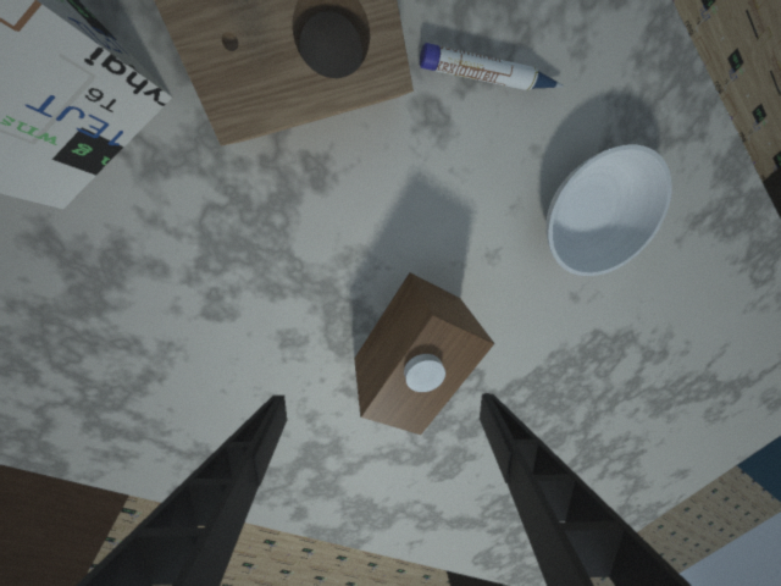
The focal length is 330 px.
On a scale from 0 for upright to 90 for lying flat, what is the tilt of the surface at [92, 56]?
Around 38 deg
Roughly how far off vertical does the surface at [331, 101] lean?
Around 90 deg
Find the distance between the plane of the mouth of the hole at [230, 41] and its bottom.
Around 0.004 metres
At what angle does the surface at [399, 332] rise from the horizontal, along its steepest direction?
Around 90 deg
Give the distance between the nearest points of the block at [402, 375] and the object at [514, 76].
Around 0.135 metres
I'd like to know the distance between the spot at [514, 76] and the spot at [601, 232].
Around 0.147 metres
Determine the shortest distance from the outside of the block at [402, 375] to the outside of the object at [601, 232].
Around 0.074 metres
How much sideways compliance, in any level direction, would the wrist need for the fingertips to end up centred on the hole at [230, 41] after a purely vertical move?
Around 0.138 metres
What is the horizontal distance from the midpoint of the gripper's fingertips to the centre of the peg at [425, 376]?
Around 0.068 metres
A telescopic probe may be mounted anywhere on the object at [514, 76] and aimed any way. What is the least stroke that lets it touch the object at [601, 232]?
Around 0.050 metres
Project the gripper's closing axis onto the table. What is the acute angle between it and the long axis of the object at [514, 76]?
Around 8 deg
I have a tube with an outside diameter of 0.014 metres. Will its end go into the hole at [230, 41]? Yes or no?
No
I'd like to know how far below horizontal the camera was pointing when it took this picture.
Around 62 deg
